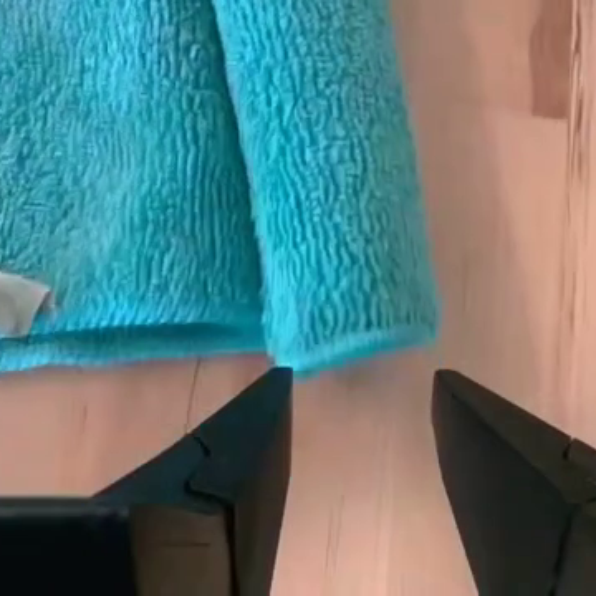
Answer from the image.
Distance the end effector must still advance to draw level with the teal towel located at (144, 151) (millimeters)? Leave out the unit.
37
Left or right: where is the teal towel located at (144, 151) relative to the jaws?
left
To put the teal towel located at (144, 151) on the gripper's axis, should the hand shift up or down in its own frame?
up
